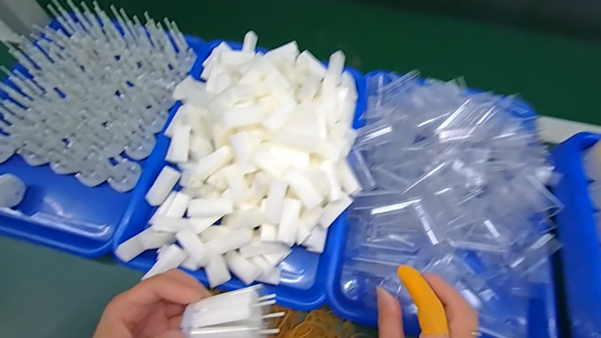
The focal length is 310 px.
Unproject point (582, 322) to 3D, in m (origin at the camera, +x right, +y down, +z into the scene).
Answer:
(0.294, 0.160, 0.328)

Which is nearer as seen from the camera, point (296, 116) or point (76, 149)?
point (296, 116)

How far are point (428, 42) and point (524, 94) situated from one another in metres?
0.639

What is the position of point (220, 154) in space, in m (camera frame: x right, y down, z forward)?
(-0.090, -0.016, 0.354)

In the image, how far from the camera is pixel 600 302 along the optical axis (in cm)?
32.2

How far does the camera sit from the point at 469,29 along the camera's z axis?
1.780 meters

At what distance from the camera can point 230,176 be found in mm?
346

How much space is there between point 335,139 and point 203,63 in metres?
0.222

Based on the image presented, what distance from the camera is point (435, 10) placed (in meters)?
1.792

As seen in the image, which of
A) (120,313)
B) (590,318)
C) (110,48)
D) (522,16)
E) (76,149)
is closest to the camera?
(120,313)

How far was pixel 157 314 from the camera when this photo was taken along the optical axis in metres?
0.283

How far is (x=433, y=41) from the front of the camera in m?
1.880

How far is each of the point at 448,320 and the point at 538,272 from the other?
0.596 feet

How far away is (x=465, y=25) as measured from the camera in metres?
1.773

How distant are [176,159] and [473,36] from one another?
1.941 m

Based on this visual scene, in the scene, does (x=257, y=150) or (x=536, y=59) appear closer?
(x=257, y=150)

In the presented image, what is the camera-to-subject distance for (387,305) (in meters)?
0.275

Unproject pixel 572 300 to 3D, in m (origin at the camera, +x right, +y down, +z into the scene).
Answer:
(0.297, 0.143, 0.343)

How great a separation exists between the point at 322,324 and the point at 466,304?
152 millimetres

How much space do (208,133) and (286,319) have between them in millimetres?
233

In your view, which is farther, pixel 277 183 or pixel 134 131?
pixel 134 131

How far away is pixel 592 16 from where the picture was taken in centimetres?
149.8

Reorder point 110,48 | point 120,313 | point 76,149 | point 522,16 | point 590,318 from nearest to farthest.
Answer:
point 120,313 < point 590,318 < point 76,149 < point 110,48 < point 522,16
